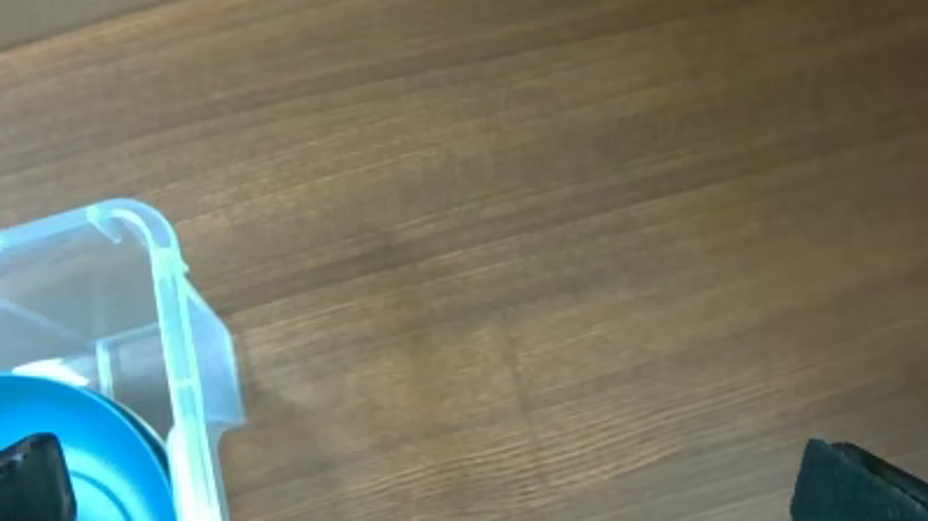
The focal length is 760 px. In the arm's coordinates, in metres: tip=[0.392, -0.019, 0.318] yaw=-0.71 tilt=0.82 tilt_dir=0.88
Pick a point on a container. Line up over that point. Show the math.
Container: pixel (61, 300)
Where the gripper would land: (464, 504)
Gap right in the image ≈ -0.197 m
Gap up in the image ≈ 0.090 m
Image right, in the arm's axes = (cos(yaw), sin(yaw)) = (cos(-0.71), sin(-0.71)) = (0.758, -0.652)
Image up, in the arm's axes = (-sin(yaw), cos(yaw)) = (0.652, 0.758)
Move = gap right × image right + gap up × image up = -0.197 × (0.758, -0.652) + 0.090 × (0.652, 0.758) = (-0.091, 0.197) m
Goal = tip + move = (0.392, -0.019) + (-0.091, 0.197) = (0.301, 0.178) m
Length of the move = √((-0.091)² + 0.197²) = 0.217 m
Lined up before moving (within 0.02 m)? 0.217 ≥ 0.02, so no
